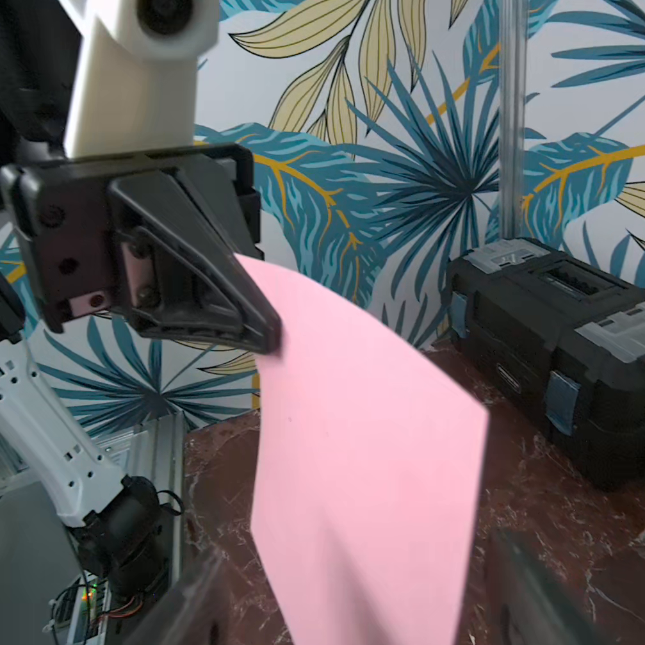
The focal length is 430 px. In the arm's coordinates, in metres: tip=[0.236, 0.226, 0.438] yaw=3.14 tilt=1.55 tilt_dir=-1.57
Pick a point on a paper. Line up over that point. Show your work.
Paper: pixel (335, 558)
Spot straight below the gripper: (370, 611)
Error right in the picture ≈ -0.010 m
Error up in the picture ≈ 0.018 m
Picture right, in the arm's axes = (cos(yaw), sin(yaw)) = (cos(3.14), sin(3.14)) = (-1.000, 0.002)
Picture up, in the arm's axes = (-sin(yaw), cos(yaw)) = (-0.002, -1.000)
Move = error right * picture right + error up * picture up = -0.010 * (-1.000, 0.002) + 0.018 * (-0.002, -1.000) = (0.010, -0.018) m
Target = tip + move = (0.236, 0.226) + (0.010, -0.018) = (0.246, 0.208) m
Distance to move = sqrt(0.010^2 + (-0.018)^2) = 0.021 m
Lined up to begin with (within 0.02 m)? 0.021 >= 0.02, so no
